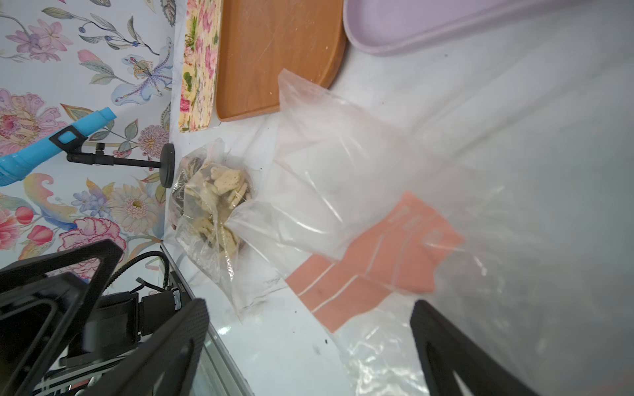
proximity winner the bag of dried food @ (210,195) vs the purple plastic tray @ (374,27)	The purple plastic tray.
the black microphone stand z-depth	562mm.
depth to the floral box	394mm.
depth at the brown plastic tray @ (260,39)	231mm.
